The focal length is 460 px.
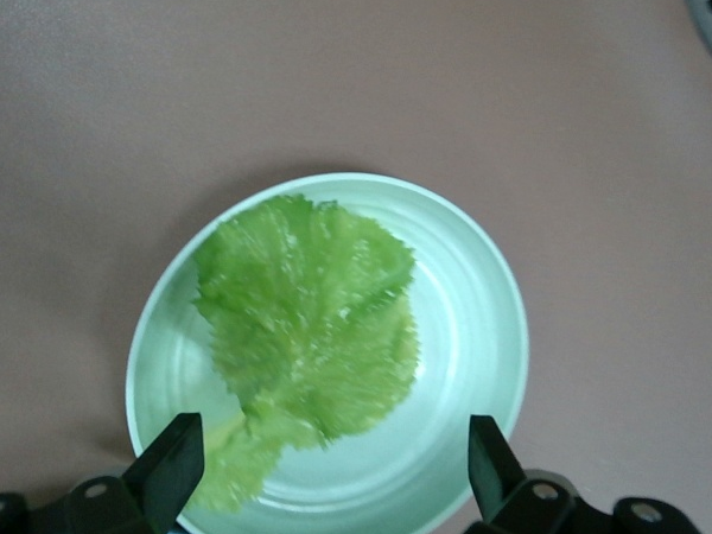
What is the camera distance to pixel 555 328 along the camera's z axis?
0.934ft

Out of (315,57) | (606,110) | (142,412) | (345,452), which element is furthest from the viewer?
(606,110)

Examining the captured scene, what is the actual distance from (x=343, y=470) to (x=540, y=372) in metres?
0.136

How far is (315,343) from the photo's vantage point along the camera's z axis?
0.223m

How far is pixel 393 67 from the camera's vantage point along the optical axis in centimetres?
23.3

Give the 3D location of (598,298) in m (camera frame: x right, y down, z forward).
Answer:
(0.156, 0.020, 0.291)

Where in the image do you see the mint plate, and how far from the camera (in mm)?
(478, 298), 246 mm

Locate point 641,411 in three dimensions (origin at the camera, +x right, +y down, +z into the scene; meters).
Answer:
(0.201, 0.101, 0.317)

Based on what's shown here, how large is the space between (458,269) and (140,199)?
0.158 metres

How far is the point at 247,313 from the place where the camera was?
21.2 cm

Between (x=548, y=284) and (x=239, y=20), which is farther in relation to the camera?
(x=548, y=284)

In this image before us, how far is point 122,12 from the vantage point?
0.196 m

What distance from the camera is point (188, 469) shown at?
0.140 metres

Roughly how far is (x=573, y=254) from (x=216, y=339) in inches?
8.44

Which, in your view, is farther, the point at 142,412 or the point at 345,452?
the point at 345,452

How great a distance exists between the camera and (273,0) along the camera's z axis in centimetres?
21.2

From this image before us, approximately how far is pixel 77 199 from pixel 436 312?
0.588ft

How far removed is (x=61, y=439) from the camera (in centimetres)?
21.3
